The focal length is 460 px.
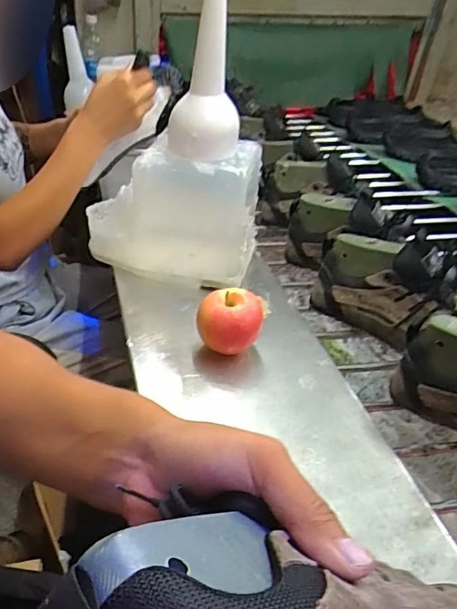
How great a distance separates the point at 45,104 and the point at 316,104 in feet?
2.93

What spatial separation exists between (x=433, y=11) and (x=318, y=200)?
4.025 feet

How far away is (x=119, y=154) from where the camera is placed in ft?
2.88

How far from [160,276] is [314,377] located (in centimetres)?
28.0

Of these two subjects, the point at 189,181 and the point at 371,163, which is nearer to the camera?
the point at 189,181

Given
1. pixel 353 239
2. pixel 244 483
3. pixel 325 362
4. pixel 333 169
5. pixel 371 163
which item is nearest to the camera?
pixel 244 483

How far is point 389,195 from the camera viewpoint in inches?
47.90

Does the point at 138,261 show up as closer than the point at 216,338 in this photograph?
No

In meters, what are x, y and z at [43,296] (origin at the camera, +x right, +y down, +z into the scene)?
(-0.384, -0.014, 0.938)

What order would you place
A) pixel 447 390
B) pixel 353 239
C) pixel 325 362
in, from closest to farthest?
pixel 447 390
pixel 325 362
pixel 353 239

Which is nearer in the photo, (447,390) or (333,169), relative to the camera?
(447,390)

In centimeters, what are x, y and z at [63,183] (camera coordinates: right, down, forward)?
(-26.4, -18.6, 75.0)

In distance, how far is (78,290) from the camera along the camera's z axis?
1.05 meters

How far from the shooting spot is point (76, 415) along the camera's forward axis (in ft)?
0.86

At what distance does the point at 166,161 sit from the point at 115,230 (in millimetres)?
136

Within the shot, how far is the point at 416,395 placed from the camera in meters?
0.54

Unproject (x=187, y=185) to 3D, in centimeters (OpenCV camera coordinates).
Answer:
(-5.7, -14.8, 63.7)

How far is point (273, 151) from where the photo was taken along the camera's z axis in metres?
1.06

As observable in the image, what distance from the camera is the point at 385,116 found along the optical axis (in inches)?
64.14

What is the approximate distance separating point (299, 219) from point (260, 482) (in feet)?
2.11

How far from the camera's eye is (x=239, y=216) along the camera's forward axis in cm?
65.9

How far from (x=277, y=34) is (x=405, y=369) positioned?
1.40 meters

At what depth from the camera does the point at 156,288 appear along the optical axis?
0.69 metres
